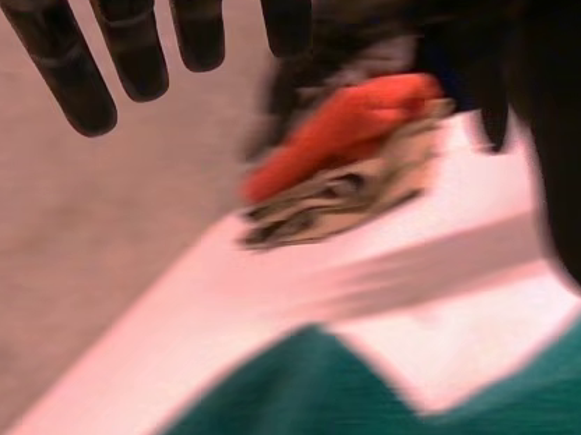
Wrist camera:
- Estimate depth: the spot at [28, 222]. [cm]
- 71.2 cm from the camera.
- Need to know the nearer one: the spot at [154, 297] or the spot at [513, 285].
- The spot at [513, 285], by the look of it.
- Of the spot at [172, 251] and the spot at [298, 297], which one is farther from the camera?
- The farther one is the spot at [172, 251].
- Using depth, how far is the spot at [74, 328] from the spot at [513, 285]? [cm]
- Around 57.9 cm, point to point.
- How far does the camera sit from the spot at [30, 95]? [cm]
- About 76.4 cm from the camera.
